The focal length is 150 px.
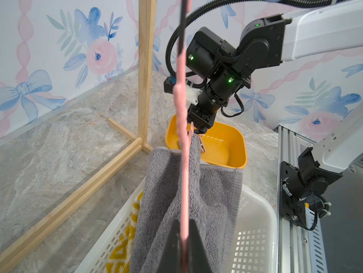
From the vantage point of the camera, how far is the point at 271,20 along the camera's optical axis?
0.238m

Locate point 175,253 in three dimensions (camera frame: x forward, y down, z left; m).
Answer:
(0.067, 0.049, 0.003)

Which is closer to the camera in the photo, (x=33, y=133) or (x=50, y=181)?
(x=50, y=181)

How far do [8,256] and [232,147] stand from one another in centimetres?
54.8

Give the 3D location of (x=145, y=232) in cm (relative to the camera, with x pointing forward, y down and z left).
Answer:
(21.3, 12.6, 5.1)

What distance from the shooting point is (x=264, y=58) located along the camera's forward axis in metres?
0.255

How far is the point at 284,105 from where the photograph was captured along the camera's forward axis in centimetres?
64.3

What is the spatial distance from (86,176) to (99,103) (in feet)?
0.876

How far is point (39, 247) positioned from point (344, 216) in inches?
30.82

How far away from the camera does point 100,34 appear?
0.550 meters

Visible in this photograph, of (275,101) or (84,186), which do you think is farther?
(275,101)

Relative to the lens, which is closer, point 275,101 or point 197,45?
point 197,45

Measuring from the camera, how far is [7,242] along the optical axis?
0.280 m

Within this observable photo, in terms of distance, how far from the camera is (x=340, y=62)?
489 millimetres

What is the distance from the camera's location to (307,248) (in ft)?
1.240

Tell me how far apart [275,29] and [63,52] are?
557mm

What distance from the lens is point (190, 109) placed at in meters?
0.373
